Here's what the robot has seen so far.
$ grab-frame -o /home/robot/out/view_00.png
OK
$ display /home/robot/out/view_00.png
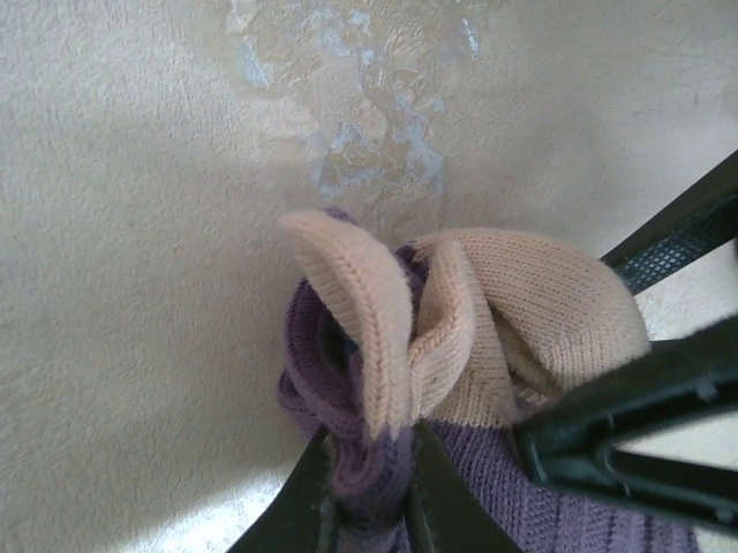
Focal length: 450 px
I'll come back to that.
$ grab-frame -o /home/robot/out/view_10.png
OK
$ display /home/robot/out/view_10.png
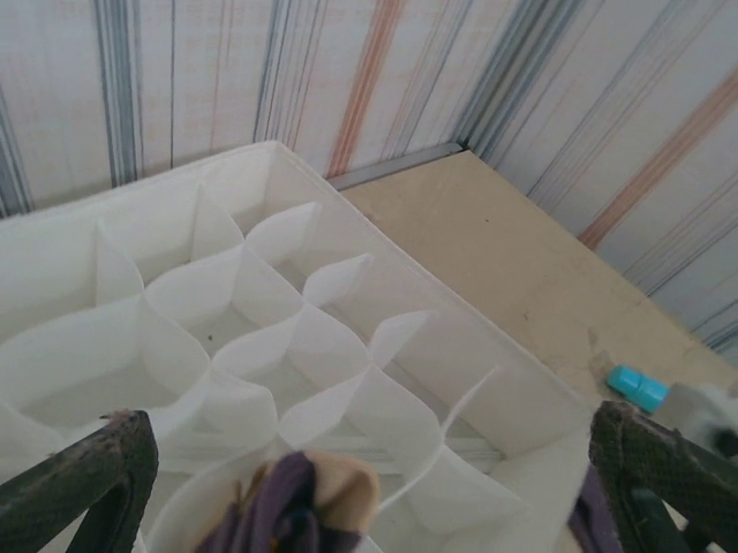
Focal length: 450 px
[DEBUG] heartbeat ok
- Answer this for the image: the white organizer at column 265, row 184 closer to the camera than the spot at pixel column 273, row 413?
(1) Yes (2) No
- 2
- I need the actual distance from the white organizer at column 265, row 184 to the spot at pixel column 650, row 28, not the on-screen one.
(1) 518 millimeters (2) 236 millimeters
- 1
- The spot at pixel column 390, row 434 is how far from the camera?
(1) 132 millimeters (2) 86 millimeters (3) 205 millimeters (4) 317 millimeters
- 4
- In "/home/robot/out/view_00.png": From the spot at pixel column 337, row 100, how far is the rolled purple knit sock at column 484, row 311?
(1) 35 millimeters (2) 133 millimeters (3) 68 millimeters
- 3
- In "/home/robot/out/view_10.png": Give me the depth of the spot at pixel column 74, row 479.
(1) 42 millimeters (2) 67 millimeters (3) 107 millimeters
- 2
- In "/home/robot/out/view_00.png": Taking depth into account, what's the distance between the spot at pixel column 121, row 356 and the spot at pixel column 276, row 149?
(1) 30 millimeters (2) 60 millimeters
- 2
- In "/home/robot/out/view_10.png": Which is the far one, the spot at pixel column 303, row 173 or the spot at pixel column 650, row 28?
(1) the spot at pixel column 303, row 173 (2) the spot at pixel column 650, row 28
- 2
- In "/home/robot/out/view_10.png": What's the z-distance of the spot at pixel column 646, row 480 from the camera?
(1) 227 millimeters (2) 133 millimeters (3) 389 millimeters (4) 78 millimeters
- 4
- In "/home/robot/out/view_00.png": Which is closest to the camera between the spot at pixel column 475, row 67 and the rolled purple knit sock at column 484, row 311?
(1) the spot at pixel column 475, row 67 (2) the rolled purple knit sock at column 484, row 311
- 2
